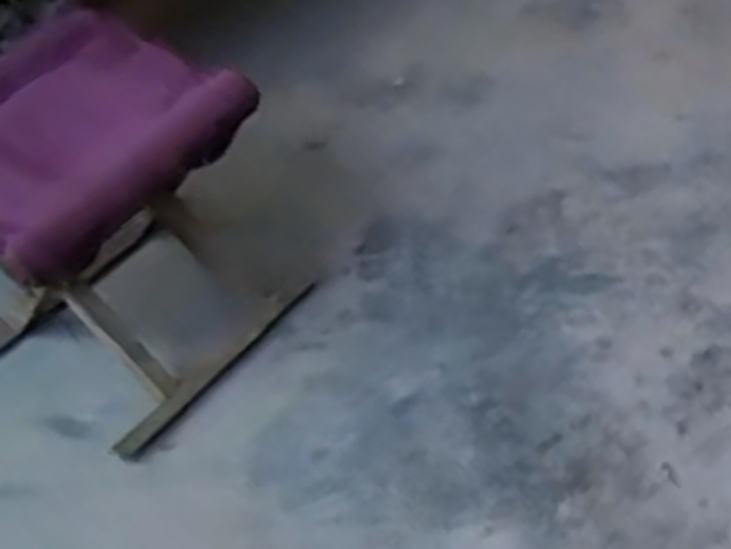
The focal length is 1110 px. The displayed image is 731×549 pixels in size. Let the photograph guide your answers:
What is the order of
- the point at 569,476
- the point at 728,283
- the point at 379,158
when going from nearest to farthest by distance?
the point at 569,476 < the point at 728,283 < the point at 379,158

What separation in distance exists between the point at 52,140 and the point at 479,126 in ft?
1.75

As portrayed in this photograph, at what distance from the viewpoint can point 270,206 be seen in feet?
4.65

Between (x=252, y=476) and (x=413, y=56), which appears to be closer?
(x=252, y=476)

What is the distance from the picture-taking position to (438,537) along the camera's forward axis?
102.8 cm

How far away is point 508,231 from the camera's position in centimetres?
127.6

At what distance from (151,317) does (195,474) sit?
22.1 cm

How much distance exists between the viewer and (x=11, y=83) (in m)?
1.17

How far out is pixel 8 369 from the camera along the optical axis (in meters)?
1.28

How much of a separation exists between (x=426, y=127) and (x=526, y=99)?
0.14 meters

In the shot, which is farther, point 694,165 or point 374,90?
point 374,90

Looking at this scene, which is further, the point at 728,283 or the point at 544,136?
the point at 544,136

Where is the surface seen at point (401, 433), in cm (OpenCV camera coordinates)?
(3.6, 15.4, 109.6)

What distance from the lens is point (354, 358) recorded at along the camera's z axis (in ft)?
3.84

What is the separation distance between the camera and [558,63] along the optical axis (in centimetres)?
146.8

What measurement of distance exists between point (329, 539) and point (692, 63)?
0.80 metres

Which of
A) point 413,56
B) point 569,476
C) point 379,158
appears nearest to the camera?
point 569,476

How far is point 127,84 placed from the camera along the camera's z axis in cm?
111.2

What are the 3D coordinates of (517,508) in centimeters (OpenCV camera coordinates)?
(14.2, 21.7, 103.7)

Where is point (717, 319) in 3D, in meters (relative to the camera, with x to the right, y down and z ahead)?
(0.373, 0.049, 1.148)

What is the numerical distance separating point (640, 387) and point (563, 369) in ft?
0.26

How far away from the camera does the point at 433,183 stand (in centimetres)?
132.6

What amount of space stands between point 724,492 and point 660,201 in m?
0.39
